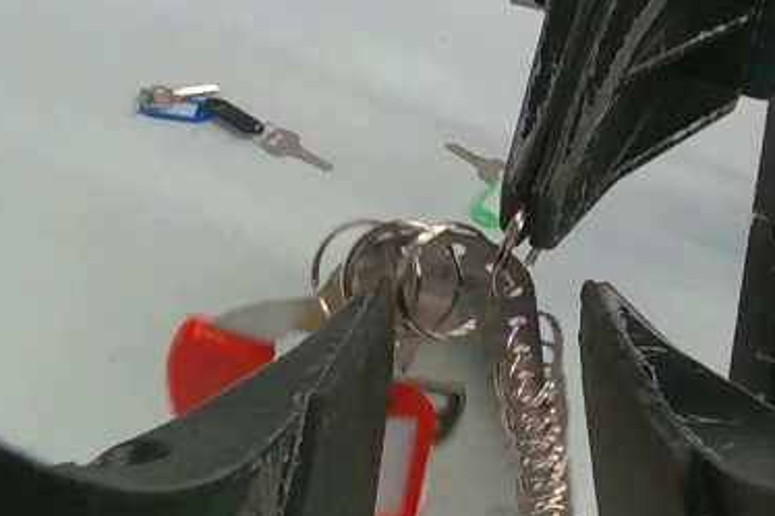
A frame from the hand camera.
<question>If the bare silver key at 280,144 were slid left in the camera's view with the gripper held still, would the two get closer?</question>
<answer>No</answer>
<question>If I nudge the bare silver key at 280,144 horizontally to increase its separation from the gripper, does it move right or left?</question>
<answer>Left</answer>
